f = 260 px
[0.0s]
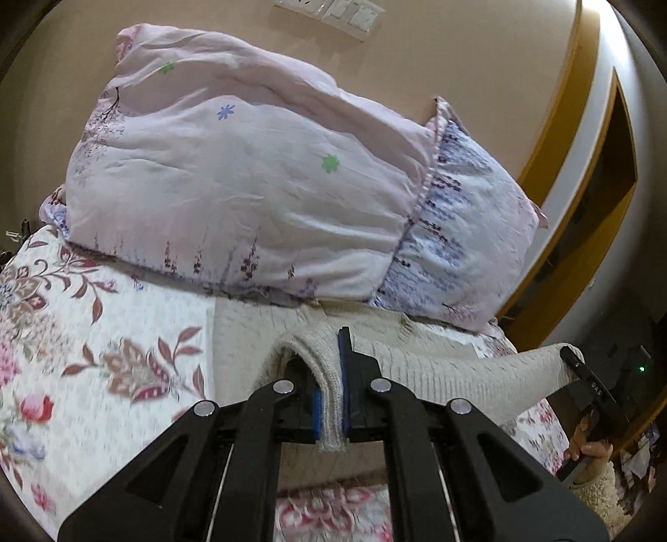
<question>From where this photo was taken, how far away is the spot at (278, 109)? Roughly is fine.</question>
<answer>24 cm</answer>
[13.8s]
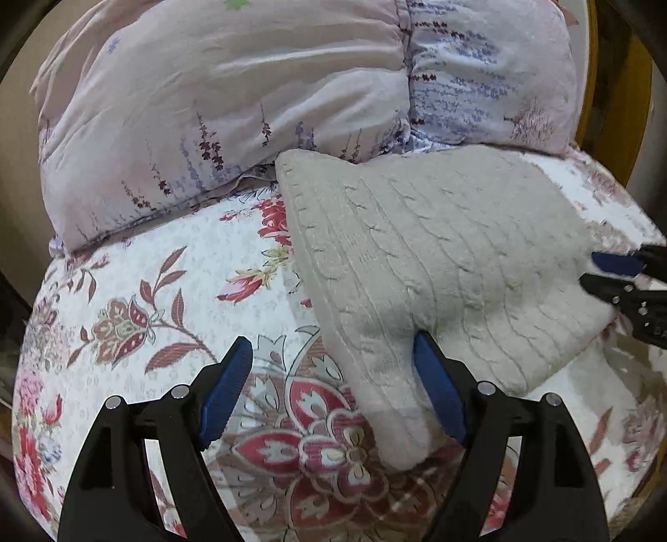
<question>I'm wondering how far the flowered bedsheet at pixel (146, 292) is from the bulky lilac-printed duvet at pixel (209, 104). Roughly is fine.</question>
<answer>17 cm</answer>
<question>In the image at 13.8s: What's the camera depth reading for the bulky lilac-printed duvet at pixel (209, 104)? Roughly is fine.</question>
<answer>17 cm</answer>
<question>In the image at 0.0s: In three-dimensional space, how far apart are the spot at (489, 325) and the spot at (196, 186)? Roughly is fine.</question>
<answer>80 cm</answer>
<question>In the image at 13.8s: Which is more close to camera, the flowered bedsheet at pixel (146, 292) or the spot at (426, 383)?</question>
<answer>the spot at (426, 383)</answer>
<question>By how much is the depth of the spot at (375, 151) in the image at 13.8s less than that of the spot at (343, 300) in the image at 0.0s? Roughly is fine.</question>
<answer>12 cm</answer>
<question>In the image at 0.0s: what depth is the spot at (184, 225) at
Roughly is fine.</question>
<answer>25 cm</answer>
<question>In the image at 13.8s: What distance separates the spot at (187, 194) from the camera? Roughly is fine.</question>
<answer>24 cm</answer>
